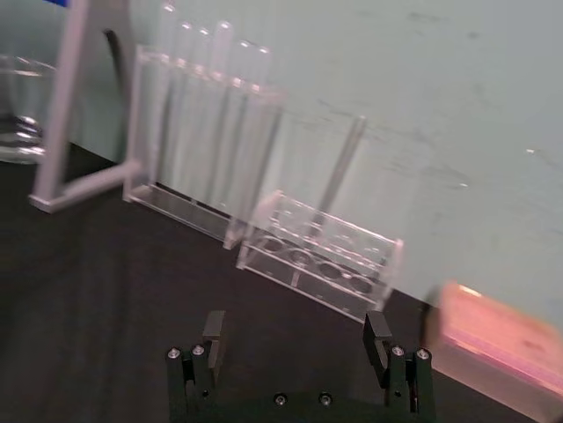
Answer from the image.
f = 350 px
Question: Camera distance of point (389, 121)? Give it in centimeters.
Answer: Approximately 36.3 centimetres.

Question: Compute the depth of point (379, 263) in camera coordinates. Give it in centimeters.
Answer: Approximately 41.1 centimetres.

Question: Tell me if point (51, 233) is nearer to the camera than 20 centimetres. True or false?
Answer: False.

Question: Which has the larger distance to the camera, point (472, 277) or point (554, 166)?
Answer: Point (472, 277).

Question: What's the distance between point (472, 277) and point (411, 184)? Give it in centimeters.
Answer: Approximately 12.7 centimetres.

